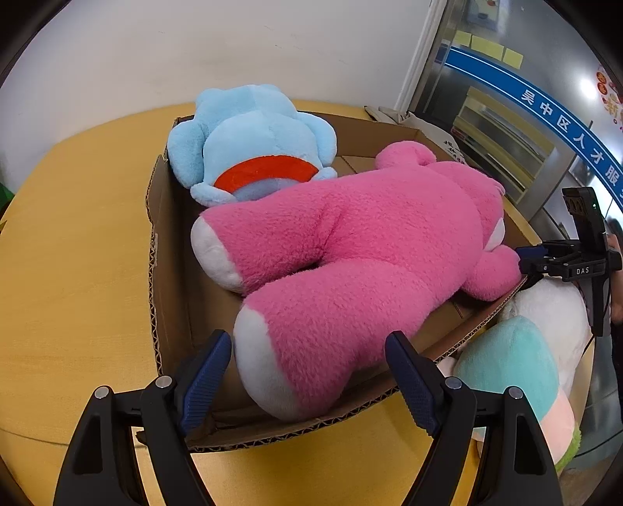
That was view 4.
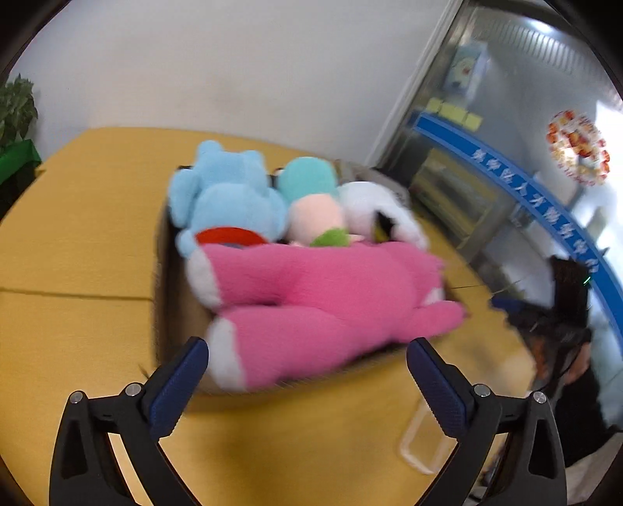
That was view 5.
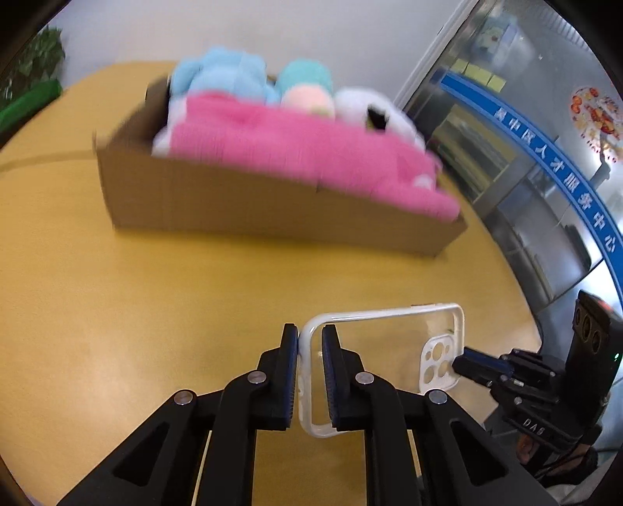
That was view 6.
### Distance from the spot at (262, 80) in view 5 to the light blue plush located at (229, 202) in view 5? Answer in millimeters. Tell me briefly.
Close to 761 mm.

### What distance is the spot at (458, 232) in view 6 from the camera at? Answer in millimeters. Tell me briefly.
Maybe 306 mm.

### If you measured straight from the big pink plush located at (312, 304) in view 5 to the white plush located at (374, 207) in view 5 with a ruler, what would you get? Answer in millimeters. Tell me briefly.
~235 mm

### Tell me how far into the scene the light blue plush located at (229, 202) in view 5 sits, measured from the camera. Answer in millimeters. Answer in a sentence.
The camera is 284 mm from the light blue plush located at (229, 202) in view 5.

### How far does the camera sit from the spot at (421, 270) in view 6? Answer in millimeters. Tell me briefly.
Roughly 322 mm from the viewpoint.

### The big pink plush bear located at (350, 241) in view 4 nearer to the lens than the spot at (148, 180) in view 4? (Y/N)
Y

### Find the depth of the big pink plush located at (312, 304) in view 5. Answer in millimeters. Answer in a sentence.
It's roughly 237 mm from the lens.

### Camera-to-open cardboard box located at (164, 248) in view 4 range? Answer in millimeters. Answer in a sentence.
Its depth is about 147 mm.

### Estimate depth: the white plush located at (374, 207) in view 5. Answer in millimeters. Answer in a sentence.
The depth is 391 mm.

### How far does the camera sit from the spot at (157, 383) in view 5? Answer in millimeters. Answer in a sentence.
It's roughly 68 mm from the lens.

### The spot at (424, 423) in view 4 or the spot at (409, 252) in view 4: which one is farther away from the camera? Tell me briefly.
Probably the spot at (409, 252) in view 4.

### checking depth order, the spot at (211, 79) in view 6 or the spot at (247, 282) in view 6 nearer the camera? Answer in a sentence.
The spot at (247, 282) in view 6 is the nearer one.

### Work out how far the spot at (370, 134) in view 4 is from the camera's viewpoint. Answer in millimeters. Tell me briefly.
359 mm.

